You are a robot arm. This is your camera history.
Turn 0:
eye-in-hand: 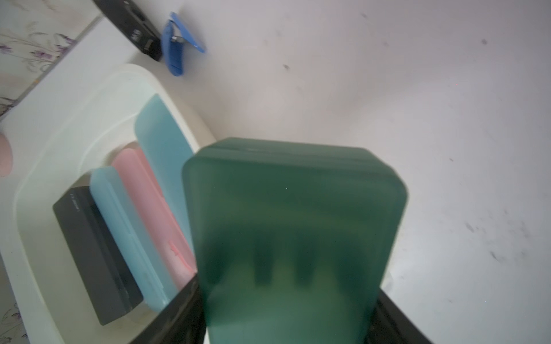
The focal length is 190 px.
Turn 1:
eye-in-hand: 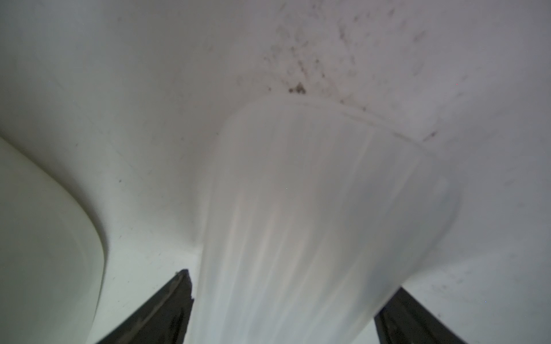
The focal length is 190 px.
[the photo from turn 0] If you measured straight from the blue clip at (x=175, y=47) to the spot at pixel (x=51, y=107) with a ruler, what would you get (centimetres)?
29.5 cm

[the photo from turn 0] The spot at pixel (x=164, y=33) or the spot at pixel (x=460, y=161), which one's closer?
the spot at pixel (x=460, y=161)

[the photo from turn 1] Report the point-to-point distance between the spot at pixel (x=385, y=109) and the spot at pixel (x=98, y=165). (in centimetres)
12.9 cm

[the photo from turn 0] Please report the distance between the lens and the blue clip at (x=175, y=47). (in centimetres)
25.6 cm

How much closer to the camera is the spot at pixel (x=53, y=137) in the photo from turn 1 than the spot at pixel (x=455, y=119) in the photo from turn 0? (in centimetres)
8.8 cm

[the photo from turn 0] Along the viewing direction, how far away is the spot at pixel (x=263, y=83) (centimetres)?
23.0 cm

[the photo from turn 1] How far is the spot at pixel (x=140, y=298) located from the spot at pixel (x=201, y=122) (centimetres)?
13.4 cm

